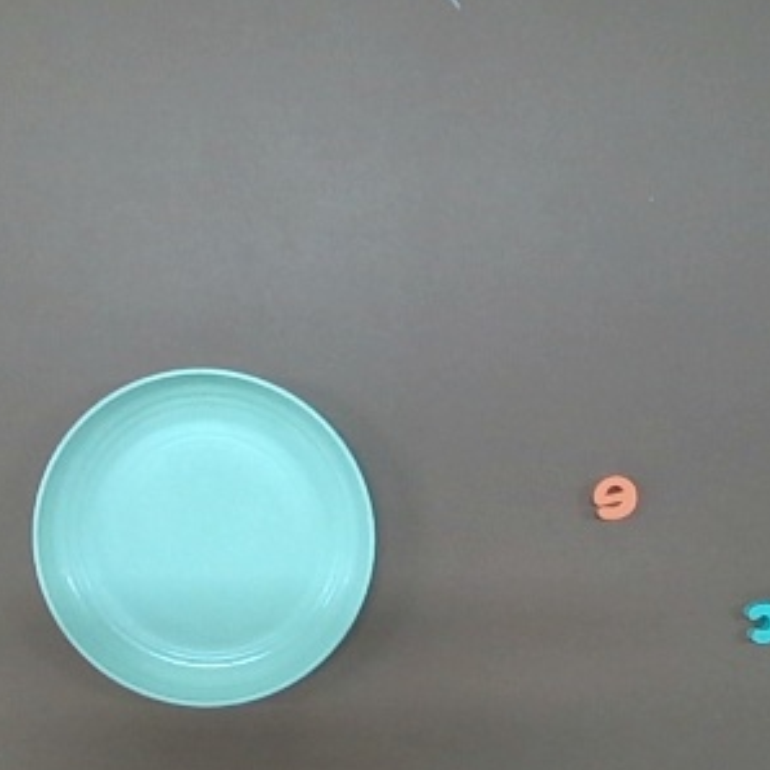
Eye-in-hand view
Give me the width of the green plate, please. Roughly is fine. Side to side, the width of the green plate is about 195 mm.
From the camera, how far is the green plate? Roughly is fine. The camera sees the green plate at a depth of 593 mm.
